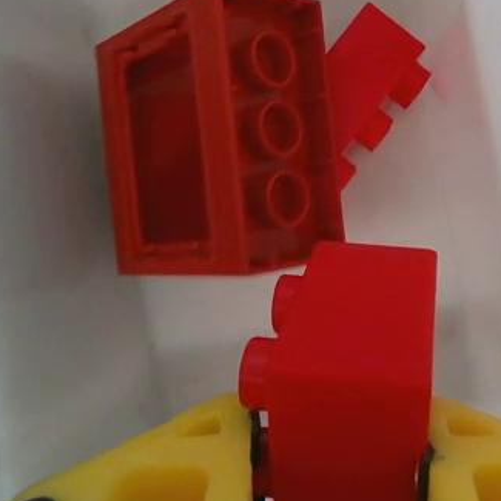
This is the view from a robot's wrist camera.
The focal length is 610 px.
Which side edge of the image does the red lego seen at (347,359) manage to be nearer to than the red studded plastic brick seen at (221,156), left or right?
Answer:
right
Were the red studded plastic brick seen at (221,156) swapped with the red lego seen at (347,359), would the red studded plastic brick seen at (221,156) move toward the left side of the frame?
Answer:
no
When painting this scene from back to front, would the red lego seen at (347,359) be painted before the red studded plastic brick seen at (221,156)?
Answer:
no
